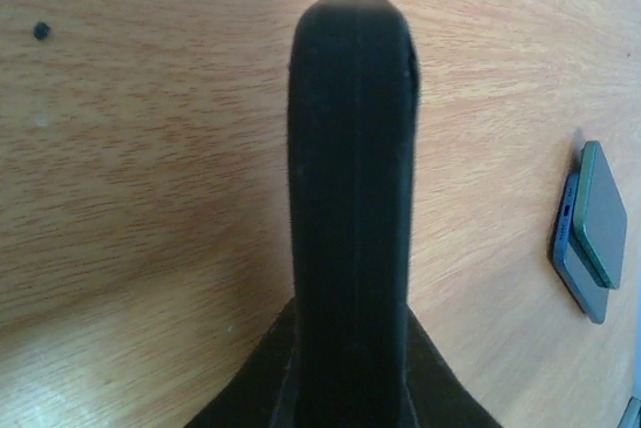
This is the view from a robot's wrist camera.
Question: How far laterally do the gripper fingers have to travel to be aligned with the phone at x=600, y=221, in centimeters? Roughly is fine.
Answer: right 18

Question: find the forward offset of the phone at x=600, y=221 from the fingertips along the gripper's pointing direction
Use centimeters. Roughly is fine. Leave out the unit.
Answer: 21

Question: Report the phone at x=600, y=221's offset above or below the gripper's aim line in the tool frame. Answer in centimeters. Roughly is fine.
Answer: down 11

